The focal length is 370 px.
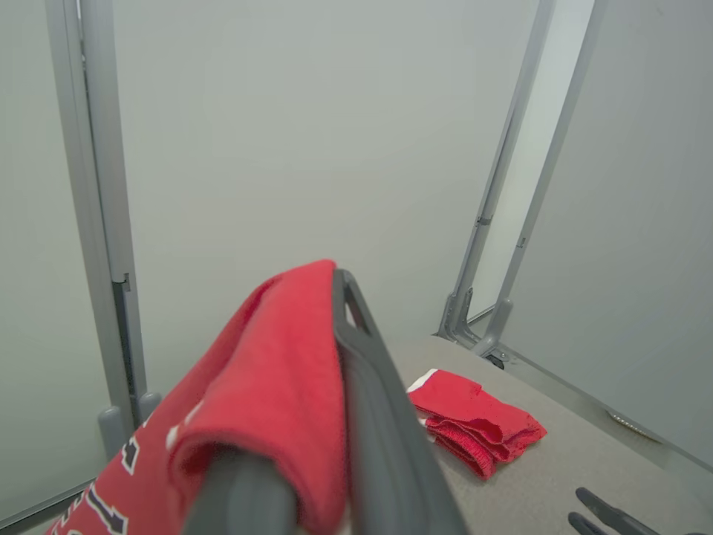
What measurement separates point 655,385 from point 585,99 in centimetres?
59.5

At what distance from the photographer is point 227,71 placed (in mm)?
529

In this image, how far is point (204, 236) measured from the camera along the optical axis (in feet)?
1.989

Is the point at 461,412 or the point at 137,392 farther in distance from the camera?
the point at 137,392

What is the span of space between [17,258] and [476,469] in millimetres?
669

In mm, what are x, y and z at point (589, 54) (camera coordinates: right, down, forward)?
(458, -419, 717)

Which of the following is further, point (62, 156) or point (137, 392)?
point (137, 392)

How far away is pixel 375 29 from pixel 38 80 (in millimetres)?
498

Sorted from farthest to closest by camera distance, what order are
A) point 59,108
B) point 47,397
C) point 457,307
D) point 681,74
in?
point 457,307 → point 681,74 → point 47,397 → point 59,108

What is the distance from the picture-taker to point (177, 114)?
0.506 metres

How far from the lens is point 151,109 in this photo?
0.482 m

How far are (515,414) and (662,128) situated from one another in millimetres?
576

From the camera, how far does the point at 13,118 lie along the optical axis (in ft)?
1.267

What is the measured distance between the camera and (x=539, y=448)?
0.551 metres

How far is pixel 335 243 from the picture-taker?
80.7 centimetres

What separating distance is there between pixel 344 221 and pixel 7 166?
563mm

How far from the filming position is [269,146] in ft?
2.029

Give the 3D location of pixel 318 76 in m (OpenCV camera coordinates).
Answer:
(-0.064, -0.330, 0.611)

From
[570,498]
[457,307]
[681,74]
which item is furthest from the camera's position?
[457,307]

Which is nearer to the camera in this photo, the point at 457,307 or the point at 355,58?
the point at 355,58

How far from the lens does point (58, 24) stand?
1.251 ft

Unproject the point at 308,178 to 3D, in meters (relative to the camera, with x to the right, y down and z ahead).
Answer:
(-0.092, -0.172, 0.694)

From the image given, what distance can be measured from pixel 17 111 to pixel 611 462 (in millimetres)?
925
